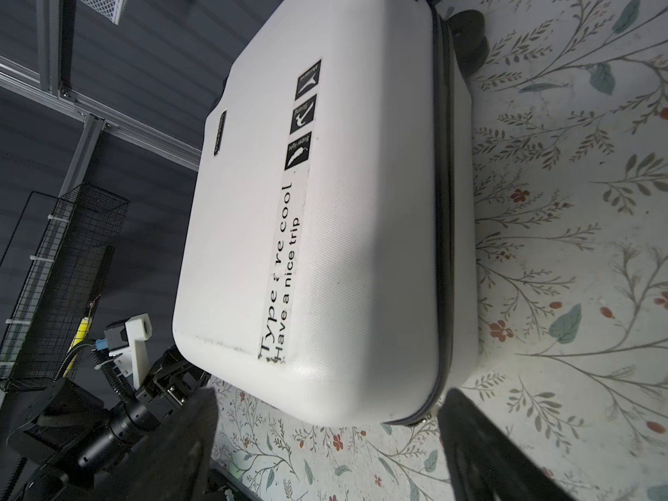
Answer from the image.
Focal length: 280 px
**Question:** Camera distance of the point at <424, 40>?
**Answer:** It's 21.7 cm away.

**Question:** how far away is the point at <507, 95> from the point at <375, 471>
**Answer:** They're about 43.0 cm apart.

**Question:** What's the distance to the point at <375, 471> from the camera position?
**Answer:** The depth is 33.2 cm.

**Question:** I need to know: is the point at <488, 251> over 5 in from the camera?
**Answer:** yes

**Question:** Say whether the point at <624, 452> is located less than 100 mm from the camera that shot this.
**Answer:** no

